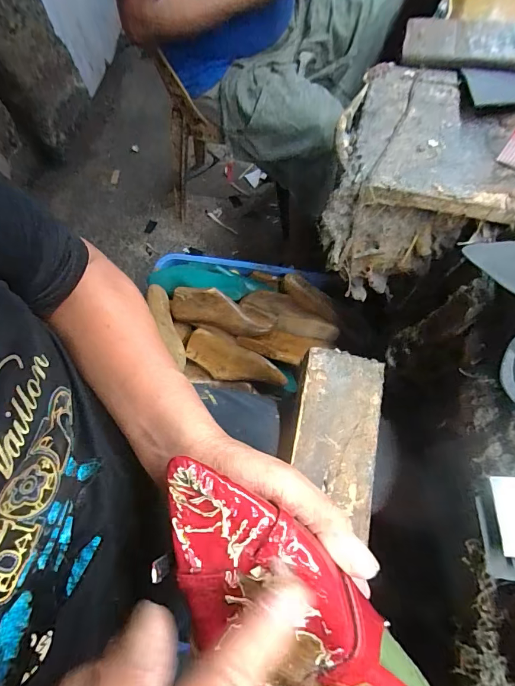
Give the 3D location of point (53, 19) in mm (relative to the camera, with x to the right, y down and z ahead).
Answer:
(-903, -1421, 1552)

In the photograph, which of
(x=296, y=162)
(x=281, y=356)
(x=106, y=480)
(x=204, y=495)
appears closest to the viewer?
(x=204, y=495)

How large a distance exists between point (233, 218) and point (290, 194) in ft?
1.582

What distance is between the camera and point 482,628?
291 millimetres

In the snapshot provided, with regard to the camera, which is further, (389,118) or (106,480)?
(389,118)

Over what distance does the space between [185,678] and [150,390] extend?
17.0cm

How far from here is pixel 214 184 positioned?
1385mm

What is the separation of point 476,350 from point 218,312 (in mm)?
498

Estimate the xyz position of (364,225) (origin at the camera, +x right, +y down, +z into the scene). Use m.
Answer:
(0.121, -0.137, 0.445)

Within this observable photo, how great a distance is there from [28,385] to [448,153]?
0.476m

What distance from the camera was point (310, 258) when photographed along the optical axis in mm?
1169

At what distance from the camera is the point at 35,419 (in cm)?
22.5

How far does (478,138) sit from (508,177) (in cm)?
6.8

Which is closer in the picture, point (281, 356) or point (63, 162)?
point (281, 356)

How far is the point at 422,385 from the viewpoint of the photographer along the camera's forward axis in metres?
0.520

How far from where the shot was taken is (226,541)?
20.2 centimetres

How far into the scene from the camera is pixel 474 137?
448mm

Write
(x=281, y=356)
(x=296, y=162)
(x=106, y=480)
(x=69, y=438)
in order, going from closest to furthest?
(x=69, y=438) < (x=106, y=480) < (x=281, y=356) < (x=296, y=162)

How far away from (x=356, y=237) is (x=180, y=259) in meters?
0.570

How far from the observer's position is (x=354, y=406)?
42.9cm

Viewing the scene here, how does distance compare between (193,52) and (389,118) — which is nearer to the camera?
(389,118)

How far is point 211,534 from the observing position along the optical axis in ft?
0.666

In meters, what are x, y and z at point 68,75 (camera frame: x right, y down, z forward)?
(-0.733, -1.030, 1.370)
